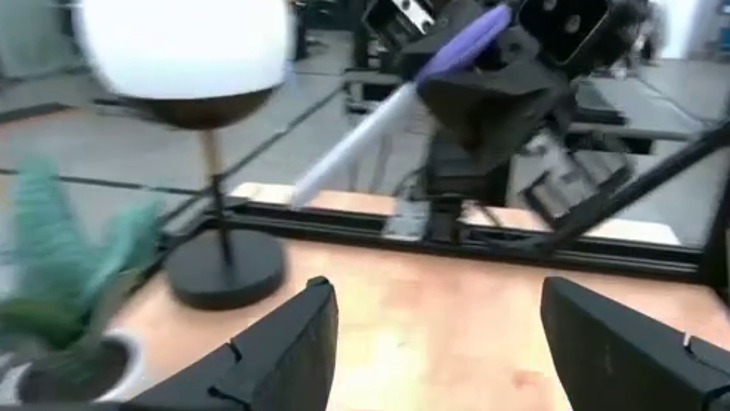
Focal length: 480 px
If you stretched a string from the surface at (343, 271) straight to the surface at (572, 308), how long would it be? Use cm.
About 57.0 cm.
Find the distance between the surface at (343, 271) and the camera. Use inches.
Somewhere near 25.6 in.
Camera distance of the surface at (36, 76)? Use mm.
Around 5367 mm.
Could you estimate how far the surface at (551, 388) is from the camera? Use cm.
That's 46.1 cm.
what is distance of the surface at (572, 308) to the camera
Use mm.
About 87 mm.
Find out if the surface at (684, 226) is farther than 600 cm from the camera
no
